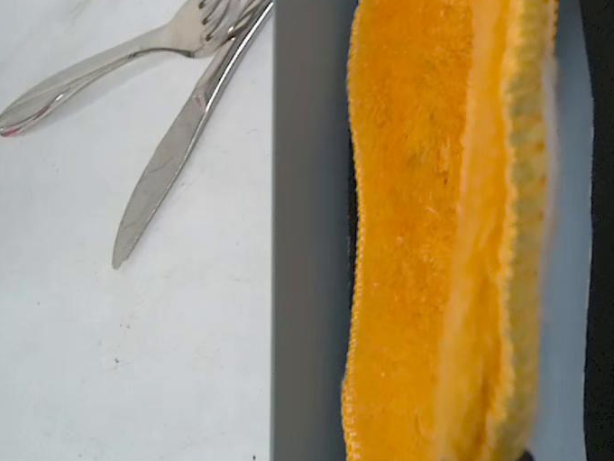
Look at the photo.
nearest pick (the spot at pixel x=313, y=18, the spot at pixel x=223, y=61): The spot at pixel x=313, y=18.
the spot at pixel x=12, y=371 depth from viewpoint: 39.8 centimetres.
the spot at pixel x=223, y=61 distance from the spot at pixel x=245, y=67: 1.2 centimetres.
range to the spot at pixel x=68, y=89: 34.7 centimetres.
the spot at pixel x=245, y=67 distance from lens: 27.8 centimetres.
